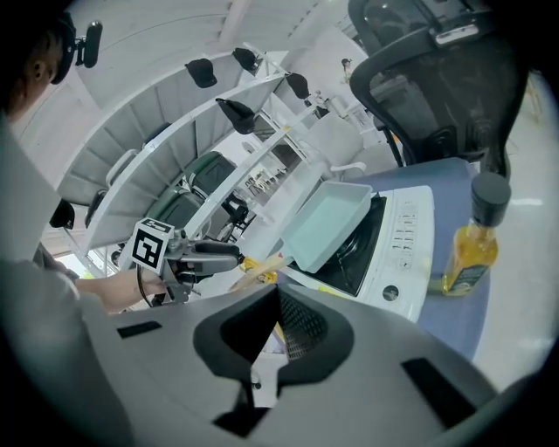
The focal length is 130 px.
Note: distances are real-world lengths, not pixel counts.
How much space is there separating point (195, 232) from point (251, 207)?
1.134 feet

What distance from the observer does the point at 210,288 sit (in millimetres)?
839

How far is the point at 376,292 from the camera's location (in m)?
0.154

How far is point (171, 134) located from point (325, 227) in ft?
2.642

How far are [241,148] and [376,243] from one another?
4.147m

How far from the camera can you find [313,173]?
1.005m

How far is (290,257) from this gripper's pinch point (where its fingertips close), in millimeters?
174

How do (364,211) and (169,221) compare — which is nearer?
(364,211)

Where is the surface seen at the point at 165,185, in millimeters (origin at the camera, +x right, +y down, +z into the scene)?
(-930, -286, 853)

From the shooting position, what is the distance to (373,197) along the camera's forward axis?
24.6cm

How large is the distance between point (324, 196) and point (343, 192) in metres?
0.074

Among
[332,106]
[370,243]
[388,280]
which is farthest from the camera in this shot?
[332,106]

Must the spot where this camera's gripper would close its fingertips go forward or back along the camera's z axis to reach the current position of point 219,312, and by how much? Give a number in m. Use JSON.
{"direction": "back", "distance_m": 0.053}

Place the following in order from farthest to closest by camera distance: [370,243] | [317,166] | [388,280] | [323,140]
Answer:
[317,166], [323,140], [370,243], [388,280]

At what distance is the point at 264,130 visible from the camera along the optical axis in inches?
143.96

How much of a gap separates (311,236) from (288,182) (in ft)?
3.580

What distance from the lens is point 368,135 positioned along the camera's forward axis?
0.926m

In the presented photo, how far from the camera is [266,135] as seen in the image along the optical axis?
138.28 inches

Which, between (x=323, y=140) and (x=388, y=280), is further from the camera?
(x=323, y=140)

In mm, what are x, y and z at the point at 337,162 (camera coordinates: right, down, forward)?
(437, -442, 915)

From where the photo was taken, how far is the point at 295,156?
3742 millimetres

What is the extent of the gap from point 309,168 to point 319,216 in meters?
0.966

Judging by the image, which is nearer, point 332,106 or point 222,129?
point 222,129

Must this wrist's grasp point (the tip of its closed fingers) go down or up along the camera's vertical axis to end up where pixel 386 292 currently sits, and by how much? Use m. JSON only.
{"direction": "down", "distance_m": 0.047}

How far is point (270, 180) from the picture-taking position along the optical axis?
12.357ft

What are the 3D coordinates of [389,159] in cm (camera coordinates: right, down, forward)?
(72.1, -40.4, 67.4)

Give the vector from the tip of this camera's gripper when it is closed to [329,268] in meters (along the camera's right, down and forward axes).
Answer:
(0.105, 0.042, 0.138)
